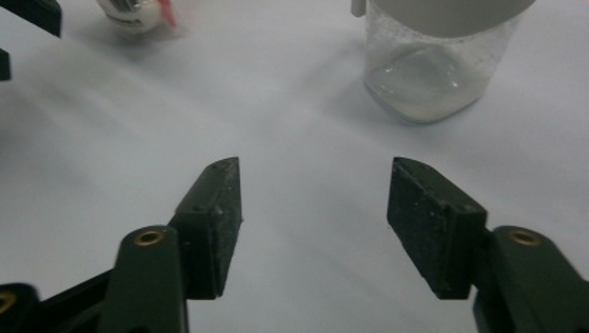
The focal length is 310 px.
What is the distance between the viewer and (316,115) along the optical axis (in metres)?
0.225

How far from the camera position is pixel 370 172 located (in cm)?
19.3

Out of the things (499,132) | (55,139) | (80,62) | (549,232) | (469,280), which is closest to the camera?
(469,280)

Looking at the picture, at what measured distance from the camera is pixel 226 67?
26.9 cm

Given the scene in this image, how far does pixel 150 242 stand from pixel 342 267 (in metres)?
0.119

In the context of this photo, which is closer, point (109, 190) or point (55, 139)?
point (109, 190)

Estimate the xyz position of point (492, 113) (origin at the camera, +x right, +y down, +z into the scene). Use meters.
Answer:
(0.130, -0.035, 0.204)

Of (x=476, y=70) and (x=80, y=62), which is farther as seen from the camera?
(x=80, y=62)

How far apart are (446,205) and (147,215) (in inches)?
7.18

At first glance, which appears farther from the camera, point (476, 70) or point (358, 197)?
point (476, 70)

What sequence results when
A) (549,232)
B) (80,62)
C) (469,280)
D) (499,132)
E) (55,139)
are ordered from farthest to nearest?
1. (80,62)
2. (55,139)
3. (499,132)
4. (549,232)
5. (469,280)

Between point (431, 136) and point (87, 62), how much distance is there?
1.055 feet

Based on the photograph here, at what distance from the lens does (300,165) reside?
0.203 meters

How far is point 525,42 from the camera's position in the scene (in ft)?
0.770

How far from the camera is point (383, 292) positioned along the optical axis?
6.08 inches

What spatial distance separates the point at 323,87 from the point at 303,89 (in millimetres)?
15

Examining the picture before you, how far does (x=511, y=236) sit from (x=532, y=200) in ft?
0.428

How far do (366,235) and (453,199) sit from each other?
0.101 meters

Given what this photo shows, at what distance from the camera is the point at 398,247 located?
0.166m

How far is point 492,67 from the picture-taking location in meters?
0.223

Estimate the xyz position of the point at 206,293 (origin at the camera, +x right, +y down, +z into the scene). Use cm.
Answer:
(-2.1, 3.0, 7.3)

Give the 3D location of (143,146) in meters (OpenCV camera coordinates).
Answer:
(-0.114, -0.015, 0.232)

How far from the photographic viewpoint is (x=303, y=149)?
0.210 metres
